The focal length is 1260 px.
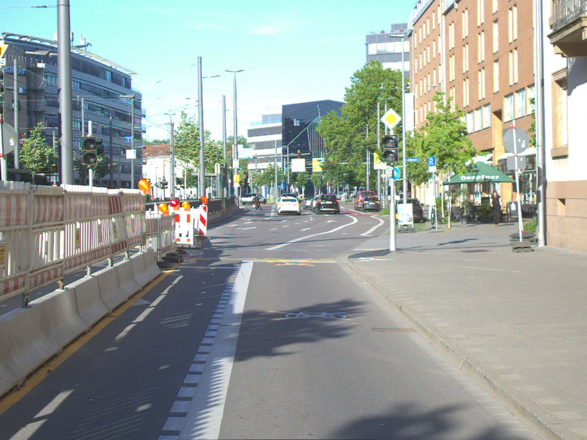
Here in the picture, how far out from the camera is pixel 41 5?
92.6 feet

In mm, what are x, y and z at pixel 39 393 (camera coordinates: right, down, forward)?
(-1945, 1320, 9601)

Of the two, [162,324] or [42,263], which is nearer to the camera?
[42,263]

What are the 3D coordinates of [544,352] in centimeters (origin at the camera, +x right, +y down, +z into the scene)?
(230, 121, 1158)

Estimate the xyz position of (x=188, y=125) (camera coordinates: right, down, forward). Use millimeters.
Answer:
(-5914, -5312, 70761)

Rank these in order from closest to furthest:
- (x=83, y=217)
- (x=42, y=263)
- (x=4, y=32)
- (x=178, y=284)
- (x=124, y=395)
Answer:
(x=124, y=395) → (x=42, y=263) → (x=83, y=217) → (x=178, y=284) → (x=4, y=32)

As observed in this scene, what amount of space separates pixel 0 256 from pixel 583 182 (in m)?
21.1

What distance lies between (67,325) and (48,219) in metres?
1.28

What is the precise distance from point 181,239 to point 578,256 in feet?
31.8

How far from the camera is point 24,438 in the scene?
793cm

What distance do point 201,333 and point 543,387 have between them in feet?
16.7

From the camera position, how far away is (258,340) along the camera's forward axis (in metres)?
13.3

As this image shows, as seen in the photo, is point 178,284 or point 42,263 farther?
point 178,284

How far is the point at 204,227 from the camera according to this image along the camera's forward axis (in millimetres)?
35976

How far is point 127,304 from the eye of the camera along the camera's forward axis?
55.0ft

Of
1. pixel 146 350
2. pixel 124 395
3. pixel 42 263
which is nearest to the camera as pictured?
pixel 124 395

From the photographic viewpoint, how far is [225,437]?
802 cm

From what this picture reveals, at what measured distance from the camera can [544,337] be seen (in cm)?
1272

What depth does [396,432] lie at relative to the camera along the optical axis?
832cm

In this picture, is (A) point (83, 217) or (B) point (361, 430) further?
(A) point (83, 217)

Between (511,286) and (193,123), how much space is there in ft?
175

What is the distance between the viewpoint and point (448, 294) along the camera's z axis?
18076mm

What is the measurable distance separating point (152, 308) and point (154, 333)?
293cm
